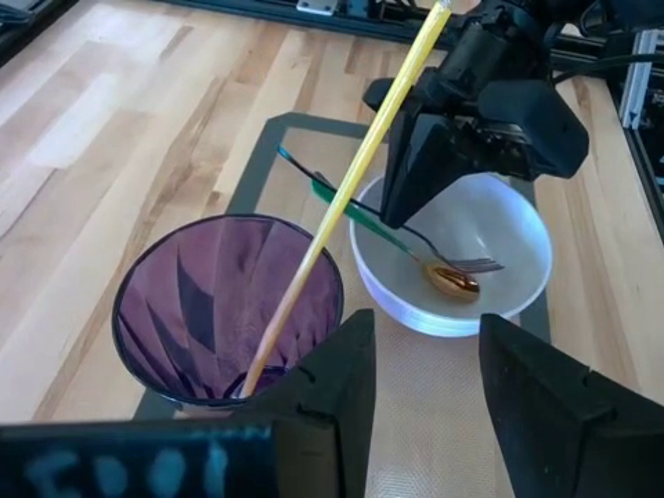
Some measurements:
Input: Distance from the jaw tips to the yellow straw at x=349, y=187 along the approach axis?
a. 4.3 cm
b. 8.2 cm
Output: b.
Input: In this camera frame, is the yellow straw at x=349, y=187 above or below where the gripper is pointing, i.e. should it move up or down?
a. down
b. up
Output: b.
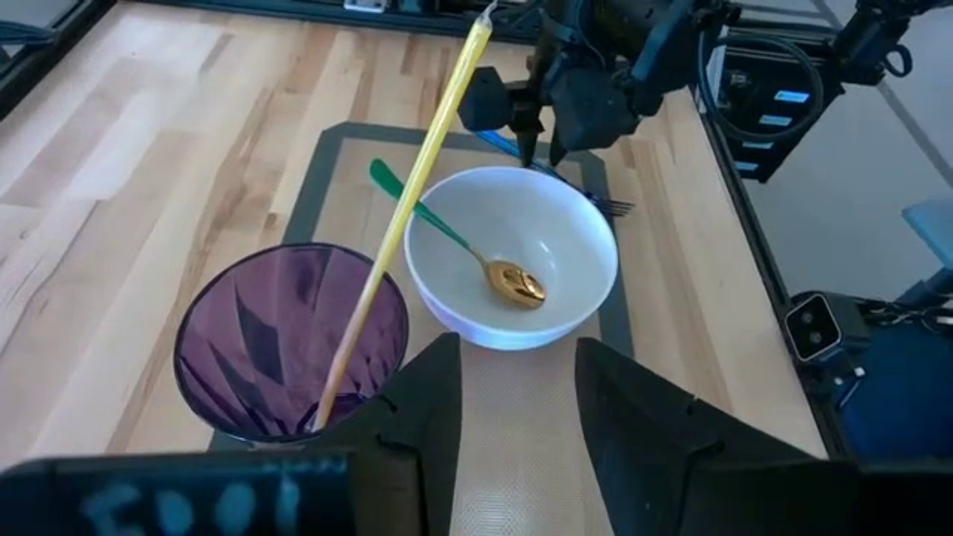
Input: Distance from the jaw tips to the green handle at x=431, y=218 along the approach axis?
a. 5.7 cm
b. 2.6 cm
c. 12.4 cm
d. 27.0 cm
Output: d.
